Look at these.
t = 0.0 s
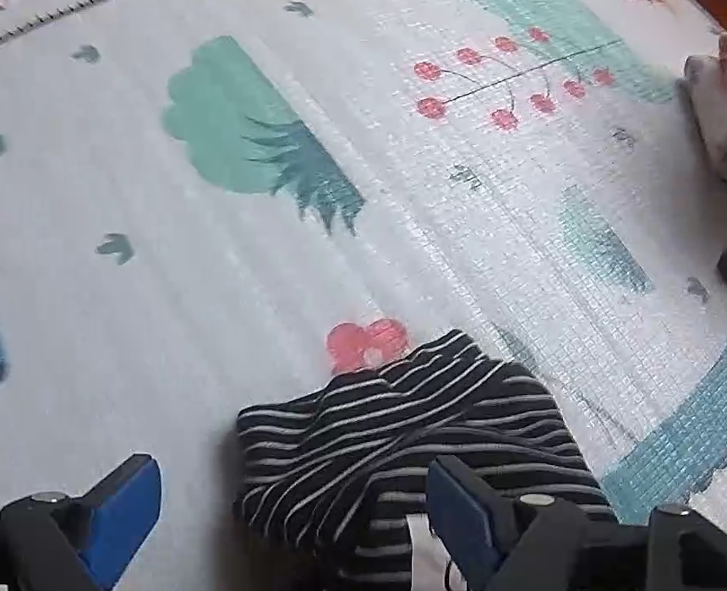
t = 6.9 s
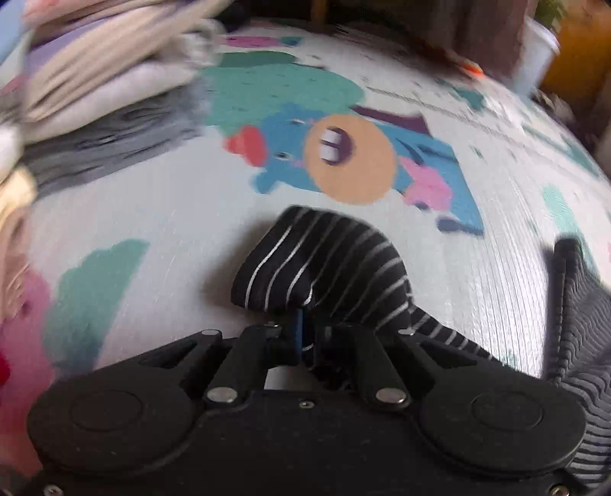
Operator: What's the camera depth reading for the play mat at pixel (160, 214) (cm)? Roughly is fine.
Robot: ~22 centimetres.
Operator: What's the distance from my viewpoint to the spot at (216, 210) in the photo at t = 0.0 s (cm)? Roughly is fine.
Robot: ~41 centimetres.
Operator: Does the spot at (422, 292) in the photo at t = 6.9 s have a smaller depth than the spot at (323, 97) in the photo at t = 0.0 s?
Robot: Yes.
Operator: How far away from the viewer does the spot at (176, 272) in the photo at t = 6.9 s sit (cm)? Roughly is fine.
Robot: ~19 centimetres.
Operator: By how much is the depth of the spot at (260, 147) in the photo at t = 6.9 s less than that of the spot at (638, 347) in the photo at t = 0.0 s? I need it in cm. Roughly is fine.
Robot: 14 centimetres.
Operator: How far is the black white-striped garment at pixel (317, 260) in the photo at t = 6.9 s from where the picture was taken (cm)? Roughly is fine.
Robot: ~17 centimetres.
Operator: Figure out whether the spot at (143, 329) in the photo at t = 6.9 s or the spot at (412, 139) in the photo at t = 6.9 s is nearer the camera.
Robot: The spot at (143, 329) in the photo at t = 6.9 s.
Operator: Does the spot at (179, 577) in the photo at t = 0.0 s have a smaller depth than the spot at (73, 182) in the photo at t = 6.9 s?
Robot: No.
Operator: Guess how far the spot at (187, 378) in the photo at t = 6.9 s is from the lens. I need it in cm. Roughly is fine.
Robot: ~6 centimetres.
